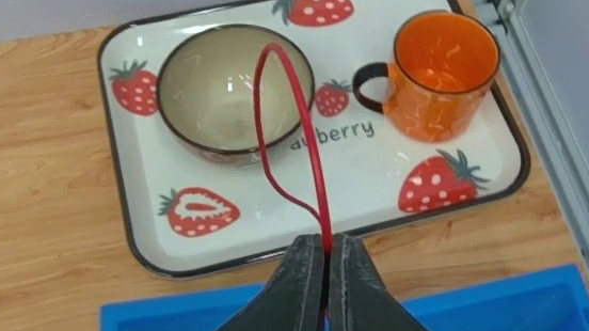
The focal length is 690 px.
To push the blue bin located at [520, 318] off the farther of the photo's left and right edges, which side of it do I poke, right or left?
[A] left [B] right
B
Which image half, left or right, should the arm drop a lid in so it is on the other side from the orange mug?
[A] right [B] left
B
